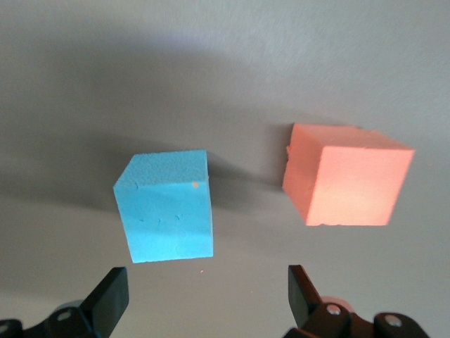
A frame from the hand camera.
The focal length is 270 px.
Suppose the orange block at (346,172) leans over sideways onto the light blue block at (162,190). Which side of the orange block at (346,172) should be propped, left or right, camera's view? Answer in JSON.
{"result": "left"}
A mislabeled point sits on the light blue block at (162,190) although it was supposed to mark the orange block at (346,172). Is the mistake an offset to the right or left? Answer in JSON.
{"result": "left"}
